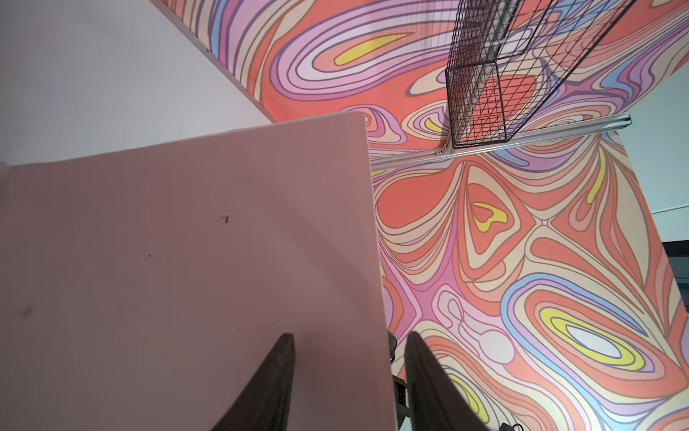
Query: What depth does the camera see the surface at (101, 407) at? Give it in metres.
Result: 0.102 metres
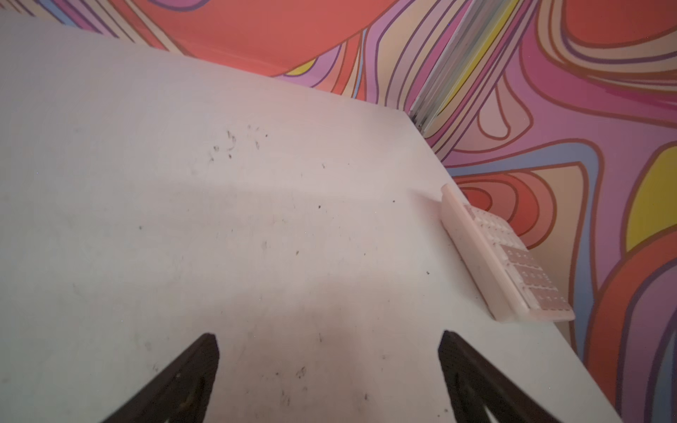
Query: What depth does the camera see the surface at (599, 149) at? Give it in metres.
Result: 0.249 metres
